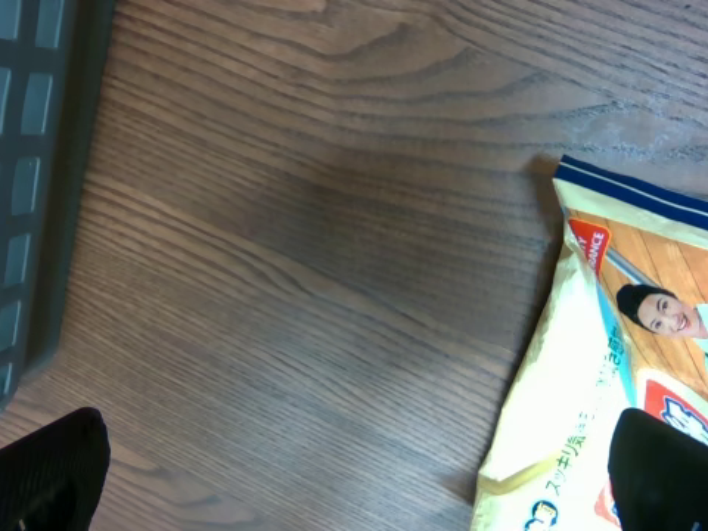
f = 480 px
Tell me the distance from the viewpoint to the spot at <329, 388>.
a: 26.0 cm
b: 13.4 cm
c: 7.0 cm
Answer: a
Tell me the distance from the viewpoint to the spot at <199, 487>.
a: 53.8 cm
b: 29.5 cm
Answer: b
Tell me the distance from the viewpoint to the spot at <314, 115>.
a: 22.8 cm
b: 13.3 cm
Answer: a
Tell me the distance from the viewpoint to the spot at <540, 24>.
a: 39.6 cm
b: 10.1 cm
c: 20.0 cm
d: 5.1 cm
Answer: c
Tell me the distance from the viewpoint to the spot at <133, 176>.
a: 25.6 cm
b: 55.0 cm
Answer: a
